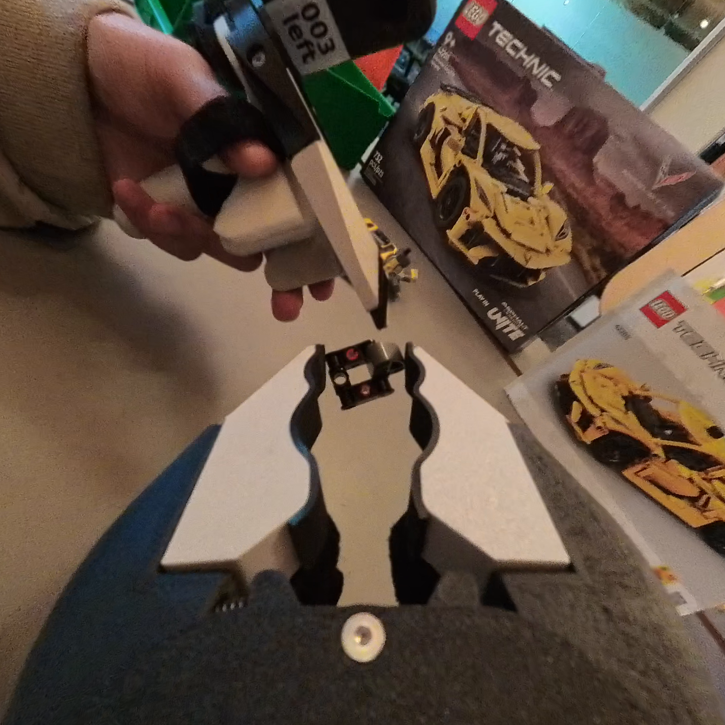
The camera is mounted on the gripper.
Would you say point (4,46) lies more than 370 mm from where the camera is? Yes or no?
no
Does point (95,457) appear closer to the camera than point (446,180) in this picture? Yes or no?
yes
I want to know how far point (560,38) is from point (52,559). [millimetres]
5109 mm
